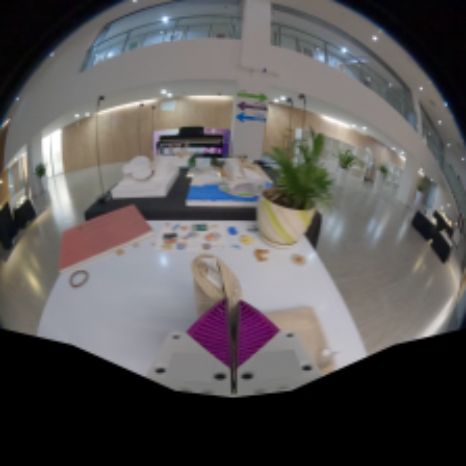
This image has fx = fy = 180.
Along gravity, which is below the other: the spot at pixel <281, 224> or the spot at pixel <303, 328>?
The spot at pixel <303, 328>

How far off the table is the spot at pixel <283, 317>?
Approx. 0.018 m

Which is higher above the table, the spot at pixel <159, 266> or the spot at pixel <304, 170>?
The spot at pixel <304, 170>

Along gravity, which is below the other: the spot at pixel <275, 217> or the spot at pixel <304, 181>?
The spot at pixel <275, 217>

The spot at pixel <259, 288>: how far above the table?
Approx. 0.000 m

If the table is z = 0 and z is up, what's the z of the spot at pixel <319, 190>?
Approx. 0.208 m

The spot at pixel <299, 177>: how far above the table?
Approx. 0.227 m

